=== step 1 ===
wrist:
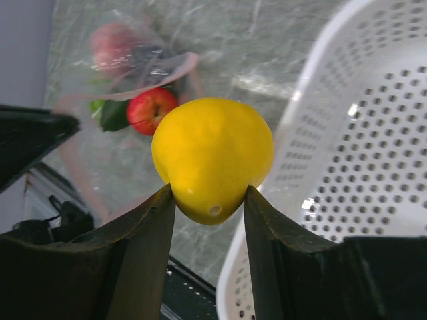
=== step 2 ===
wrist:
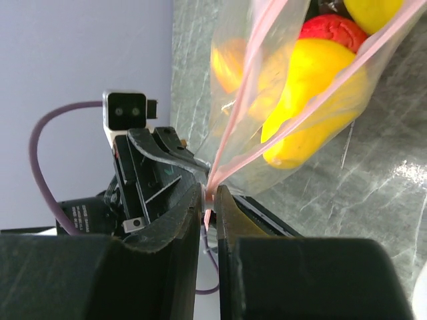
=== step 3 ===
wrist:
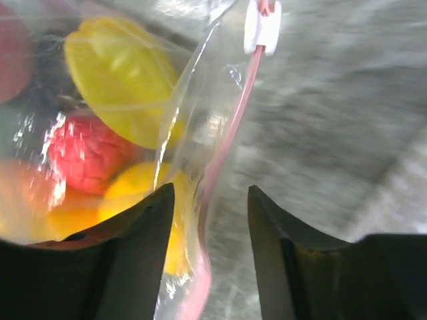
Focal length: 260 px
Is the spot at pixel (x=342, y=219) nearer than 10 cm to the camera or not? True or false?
False
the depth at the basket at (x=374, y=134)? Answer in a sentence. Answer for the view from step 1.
The basket at (x=374, y=134) sits 25.0 cm from the camera.
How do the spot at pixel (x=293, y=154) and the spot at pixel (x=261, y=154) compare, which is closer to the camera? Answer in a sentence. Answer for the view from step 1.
Measured from the camera, the closer of the spot at pixel (x=293, y=154) and the spot at pixel (x=261, y=154) is the spot at pixel (x=261, y=154).
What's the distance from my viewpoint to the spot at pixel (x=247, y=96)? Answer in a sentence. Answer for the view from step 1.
The spot at pixel (x=247, y=96) appears at a camera distance of 32.7 cm.
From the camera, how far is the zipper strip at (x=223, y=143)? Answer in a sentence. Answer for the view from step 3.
Along the camera's viewing axis, the zipper strip at (x=223, y=143) is 20.9 cm out.
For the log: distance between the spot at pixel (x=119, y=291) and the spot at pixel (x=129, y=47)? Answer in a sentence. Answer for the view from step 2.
The spot at pixel (x=129, y=47) lies at a distance from the spot at pixel (x=119, y=291) of about 67.3 cm.
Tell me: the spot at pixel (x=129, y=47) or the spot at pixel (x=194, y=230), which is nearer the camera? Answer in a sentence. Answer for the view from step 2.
Checking the spot at pixel (x=129, y=47) against the spot at pixel (x=194, y=230), the one with less depth is the spot at pixel (x=194, y=230).
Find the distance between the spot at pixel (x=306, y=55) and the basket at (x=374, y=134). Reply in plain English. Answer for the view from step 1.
Straight-line distance, the spot at pixel (x=306, y=55) to the basket at (x=374, y=134): 11.1 cm.
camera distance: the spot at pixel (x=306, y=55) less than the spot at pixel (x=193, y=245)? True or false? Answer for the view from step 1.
True
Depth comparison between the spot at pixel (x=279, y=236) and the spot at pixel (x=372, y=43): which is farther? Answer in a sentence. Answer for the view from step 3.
When the spot at pixel (x=279, y=236) and the spot at pixel (x=372, y=43) are compared by camera distance, the farther is the spot at pixel (x=372, y=43).
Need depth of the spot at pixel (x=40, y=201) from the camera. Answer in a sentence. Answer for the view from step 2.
Measured from the camera, the spot at pixel (x=40, y=201) is 62.7 cm away.
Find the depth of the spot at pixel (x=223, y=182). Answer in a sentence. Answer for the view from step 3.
The spot at pixel (x=223, y=182) has a depth from the camera of 22.4 cm.
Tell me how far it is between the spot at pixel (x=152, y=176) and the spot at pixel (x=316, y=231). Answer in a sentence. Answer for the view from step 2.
The distance from the spot at pixel (x=152, y=176) to the spot at pixel (x=316, y=231) is 20.8 cm.
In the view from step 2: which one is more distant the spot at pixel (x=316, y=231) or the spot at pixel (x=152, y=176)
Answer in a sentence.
Looking at the spot at pixel (x=316, y=231) and the spot at pixel (x=152, y=176), the one further back is the spot at pixel (x=316, y=231).
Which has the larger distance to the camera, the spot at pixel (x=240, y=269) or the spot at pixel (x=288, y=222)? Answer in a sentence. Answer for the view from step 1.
Measured from the camera, the farther of the spot at pixel (x=240, y=269) and the spot at pixel (x=288, y=222) is the spot at pixel (x=240, y=269).
